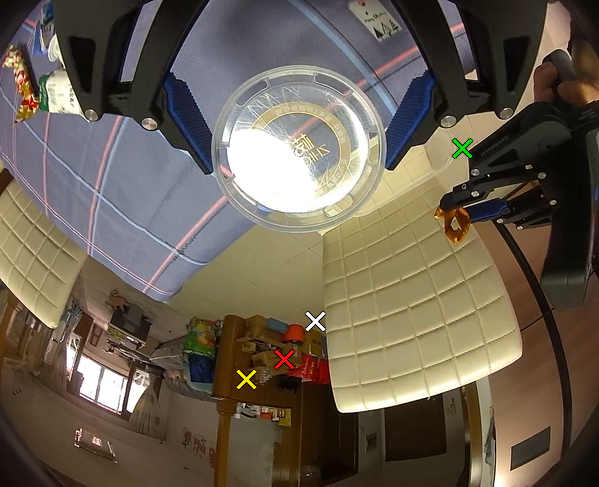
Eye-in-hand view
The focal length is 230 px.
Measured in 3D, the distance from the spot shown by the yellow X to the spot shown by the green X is 8.1 ft.
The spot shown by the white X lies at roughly 7.2 ft from the camera.
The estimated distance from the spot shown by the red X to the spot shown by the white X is 1.6 ft.
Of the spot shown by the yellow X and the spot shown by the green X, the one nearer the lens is the spot shown by the green X.
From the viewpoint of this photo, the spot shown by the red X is 6.5 ft away.
